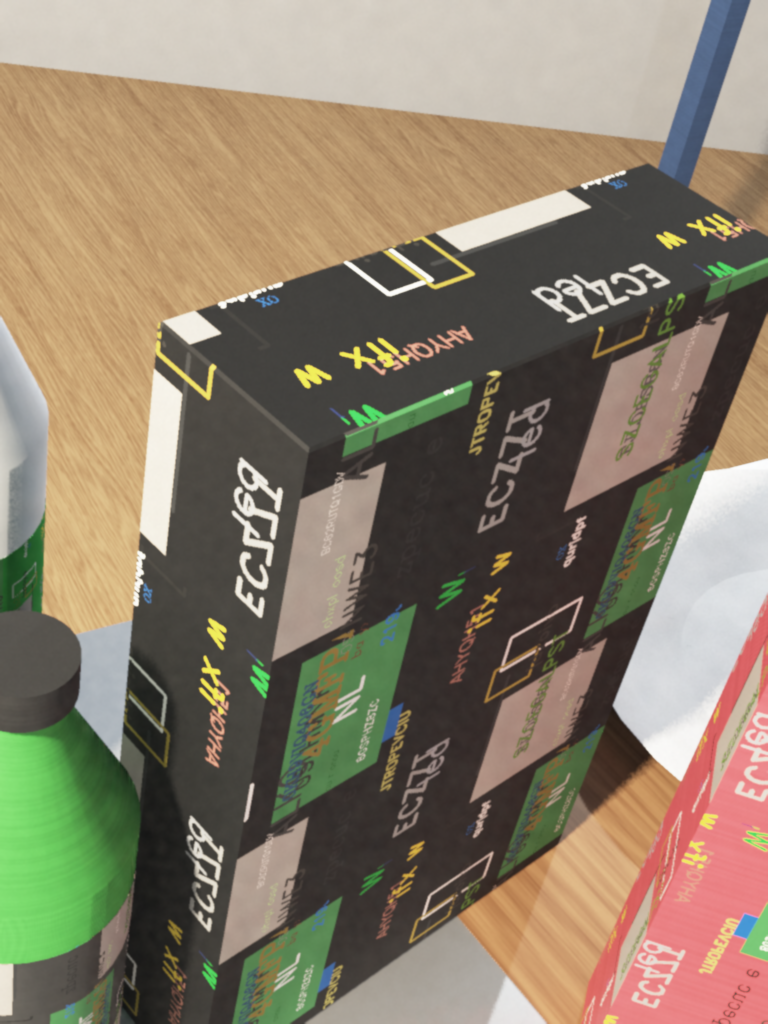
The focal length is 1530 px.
Seen from the camera, of the spot at pixel [632, 647] and the spot at pixel [169, 769] the further one is the spot at pixel [632, 647].
Relative to the camera, the box located at [406, 576] sits at a depth of 16.0 inches.
The distance from the camera to the spot at pixel [527, 864] minus the distance to the spot at pixel [761, 271] comes out to 7.0 inches.
